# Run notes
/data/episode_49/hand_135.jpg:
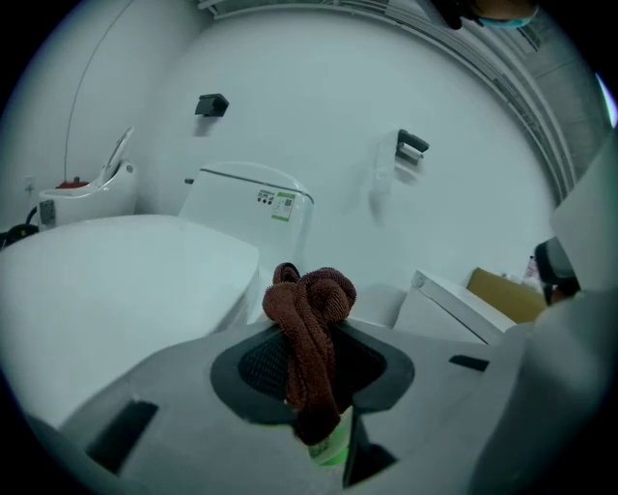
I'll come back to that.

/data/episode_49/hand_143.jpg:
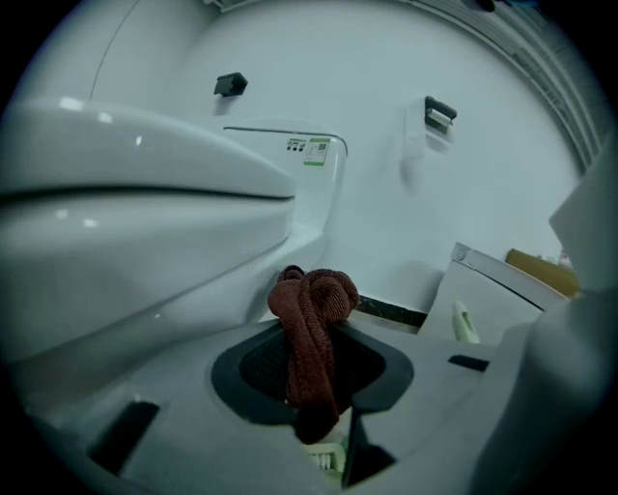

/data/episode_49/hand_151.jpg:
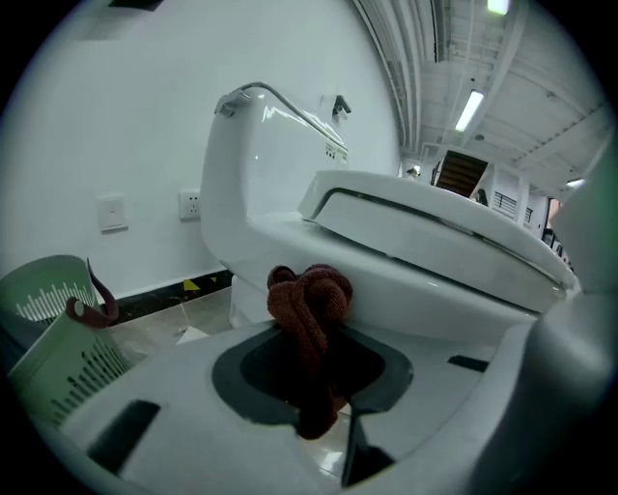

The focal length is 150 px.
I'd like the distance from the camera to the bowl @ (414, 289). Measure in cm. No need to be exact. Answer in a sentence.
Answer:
That's 9 cm.
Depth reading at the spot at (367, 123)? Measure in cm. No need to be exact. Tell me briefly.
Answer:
Close to 120 cm.
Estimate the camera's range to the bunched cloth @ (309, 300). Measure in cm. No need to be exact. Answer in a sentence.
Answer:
I'd say 9 cm.
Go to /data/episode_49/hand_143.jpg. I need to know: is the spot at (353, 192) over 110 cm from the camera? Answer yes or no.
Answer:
no
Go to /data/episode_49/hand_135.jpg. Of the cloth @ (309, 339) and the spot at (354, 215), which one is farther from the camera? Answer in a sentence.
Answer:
I'd go with the spot at (354, 215).
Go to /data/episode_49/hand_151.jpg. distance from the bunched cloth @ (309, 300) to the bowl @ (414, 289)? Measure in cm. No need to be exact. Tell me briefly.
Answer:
About 7 cm, straight-line.
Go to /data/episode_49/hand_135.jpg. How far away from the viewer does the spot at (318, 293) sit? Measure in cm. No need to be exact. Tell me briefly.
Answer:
Estimated at 9 cm.
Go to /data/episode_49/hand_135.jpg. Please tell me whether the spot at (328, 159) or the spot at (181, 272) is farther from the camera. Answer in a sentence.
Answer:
The spot at (328, 159) is further.
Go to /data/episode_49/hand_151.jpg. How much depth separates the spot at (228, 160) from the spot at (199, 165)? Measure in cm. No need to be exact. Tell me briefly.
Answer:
About 19 cm.
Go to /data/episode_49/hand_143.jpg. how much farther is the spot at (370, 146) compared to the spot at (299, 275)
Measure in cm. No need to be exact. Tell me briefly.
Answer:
45 cm more distance.
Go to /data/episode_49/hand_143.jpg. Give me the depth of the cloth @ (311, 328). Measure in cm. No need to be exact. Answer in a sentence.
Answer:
It's roughly 8 cm from the lens.
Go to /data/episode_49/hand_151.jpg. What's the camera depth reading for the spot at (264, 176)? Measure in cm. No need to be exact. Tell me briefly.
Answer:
Estimated at 20 cm.
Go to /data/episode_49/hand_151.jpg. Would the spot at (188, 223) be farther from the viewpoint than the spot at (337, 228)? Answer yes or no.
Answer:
yes
